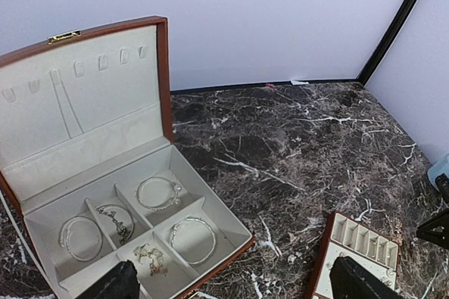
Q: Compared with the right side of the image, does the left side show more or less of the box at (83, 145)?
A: More
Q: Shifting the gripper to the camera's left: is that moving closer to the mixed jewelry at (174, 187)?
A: Yes
